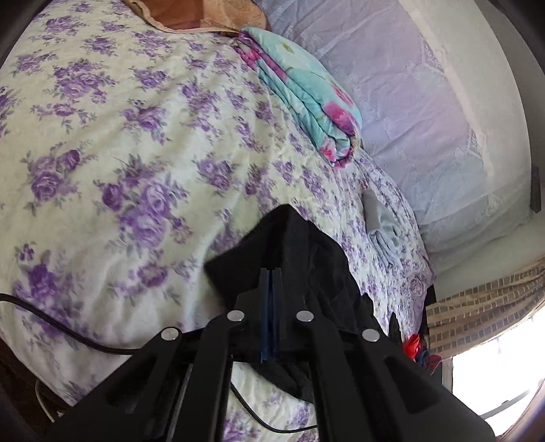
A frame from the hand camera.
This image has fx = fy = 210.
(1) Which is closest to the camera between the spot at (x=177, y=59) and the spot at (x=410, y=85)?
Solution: The spot at (x=177, y=59).
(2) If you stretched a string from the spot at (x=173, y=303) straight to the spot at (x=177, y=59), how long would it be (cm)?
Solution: 31 centimetres.
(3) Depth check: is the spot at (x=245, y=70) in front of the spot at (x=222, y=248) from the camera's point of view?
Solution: No.
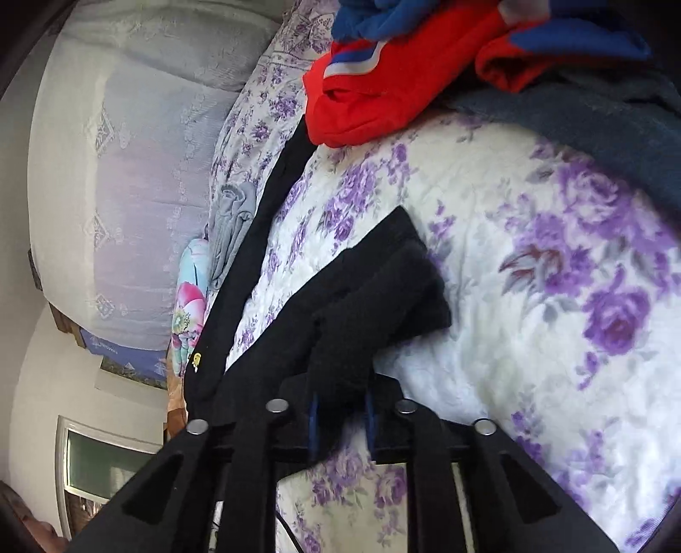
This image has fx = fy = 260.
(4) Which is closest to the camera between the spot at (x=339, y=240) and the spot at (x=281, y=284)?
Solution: The spot at (x=339, y=240).
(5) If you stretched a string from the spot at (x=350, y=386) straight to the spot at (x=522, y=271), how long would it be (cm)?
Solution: 7 centimetres.
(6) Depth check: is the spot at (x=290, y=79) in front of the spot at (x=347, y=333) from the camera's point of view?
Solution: No.
